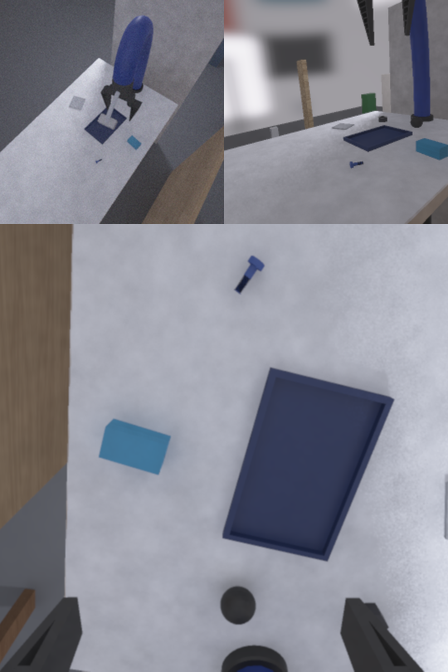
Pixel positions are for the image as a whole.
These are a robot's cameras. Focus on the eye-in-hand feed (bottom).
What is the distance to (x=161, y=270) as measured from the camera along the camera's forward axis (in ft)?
1.160

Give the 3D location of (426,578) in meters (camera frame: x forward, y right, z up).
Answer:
(0.471, 0.244, -0.157)

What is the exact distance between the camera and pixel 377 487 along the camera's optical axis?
430 mm

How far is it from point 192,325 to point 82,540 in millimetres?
282

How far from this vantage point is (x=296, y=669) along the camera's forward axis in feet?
1.719

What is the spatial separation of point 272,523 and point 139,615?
0.713 ft

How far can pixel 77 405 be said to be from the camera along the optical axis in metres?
0.398

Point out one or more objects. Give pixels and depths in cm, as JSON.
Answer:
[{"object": "tray", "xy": [303, 464], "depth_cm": 41.7}, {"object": "block", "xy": [134, 446], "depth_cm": 38.2}, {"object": "ball", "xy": [237, 604], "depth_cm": 44.0}, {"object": "bolt", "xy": [249, 273], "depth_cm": 34.4}]

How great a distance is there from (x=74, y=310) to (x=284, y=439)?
0.246m

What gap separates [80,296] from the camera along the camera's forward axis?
36.1 cm

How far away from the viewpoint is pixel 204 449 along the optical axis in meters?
0.414

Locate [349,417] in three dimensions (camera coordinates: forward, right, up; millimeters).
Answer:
(399, 129, 31)

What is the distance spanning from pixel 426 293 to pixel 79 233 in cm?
32.3

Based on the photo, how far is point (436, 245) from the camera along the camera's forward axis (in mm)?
348

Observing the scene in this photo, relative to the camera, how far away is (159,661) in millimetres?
521
